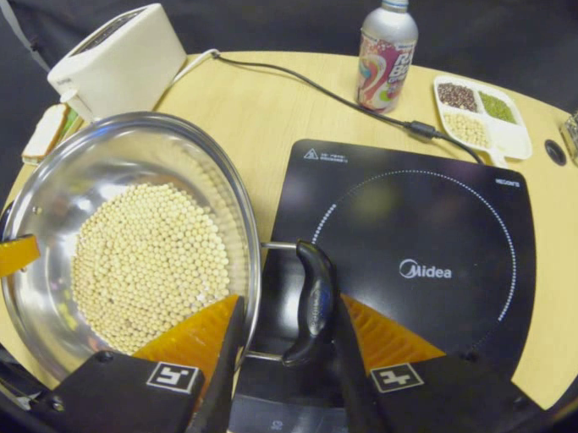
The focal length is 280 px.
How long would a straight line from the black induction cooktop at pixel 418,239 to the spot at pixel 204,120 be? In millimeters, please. My estimate is 295 millimeters.
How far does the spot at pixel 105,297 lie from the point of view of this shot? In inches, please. 7.5 inches from the camera.
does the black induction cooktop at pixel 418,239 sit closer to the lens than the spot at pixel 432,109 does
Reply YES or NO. YES
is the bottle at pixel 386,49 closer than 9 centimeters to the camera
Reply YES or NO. NO
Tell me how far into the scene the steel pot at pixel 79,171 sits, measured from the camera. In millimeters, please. That's 198 millimeters.
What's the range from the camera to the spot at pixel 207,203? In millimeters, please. Roughly 210 millimeters.
